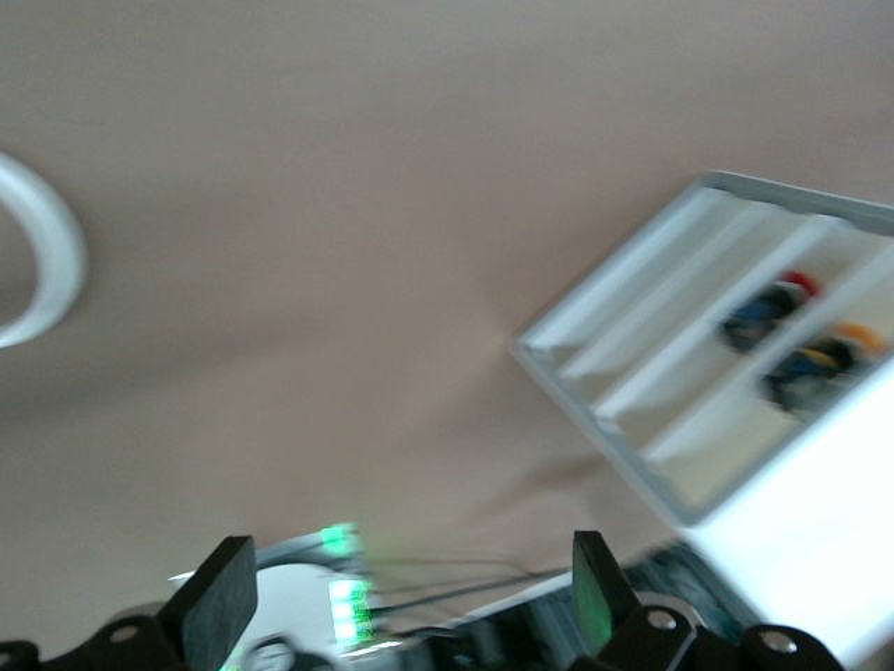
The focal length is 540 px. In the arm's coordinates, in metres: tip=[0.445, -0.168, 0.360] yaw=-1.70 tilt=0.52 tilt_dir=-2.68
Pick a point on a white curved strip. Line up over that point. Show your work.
White curved strip: pixel (42, 252)
Where the gripper would land: (309, 218)
Offset right in the picture ≈ -0.201 m
Offset up in the picture ≈ 0.000 m
Picture right, in the arm's axes = (cos(yaw), sin(yaw)) = (cos(-1.70), sin(-1.70)) = (-0.129, -0.992)
Picture up, in the arm's axes = (-sin(yaw), cos(yaw)) = (0.992, -0.129)
Move = offset right × picture right + offset up × picture up = -0.201 × (-0.129, -0.992) + 0.000 × (0.992, -0.129) = (0.026, 0.199) m
Target = tip + move = (0.445, -0.168) + (0.026, 0.199) = (0.471, 0.031) m
Distance to move = √(0.026² + 0.199²) = 0.201 m
Already lined up (within 0.02 m)? 0.201 ≥ 0.02, so no
